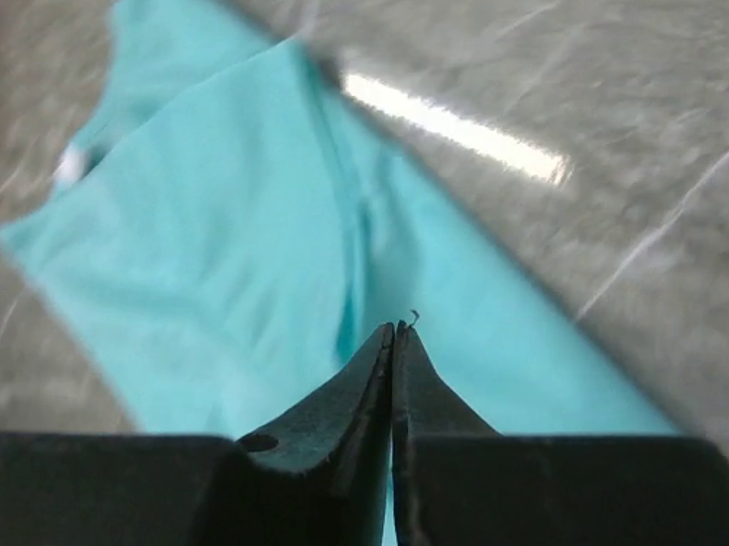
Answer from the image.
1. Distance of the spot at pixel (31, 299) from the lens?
16.0 in
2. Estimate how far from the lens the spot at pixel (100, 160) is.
14.0 in
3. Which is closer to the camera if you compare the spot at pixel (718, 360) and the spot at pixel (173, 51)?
the spot at pixel (718, 360)
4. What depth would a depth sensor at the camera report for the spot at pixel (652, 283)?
8.1 in
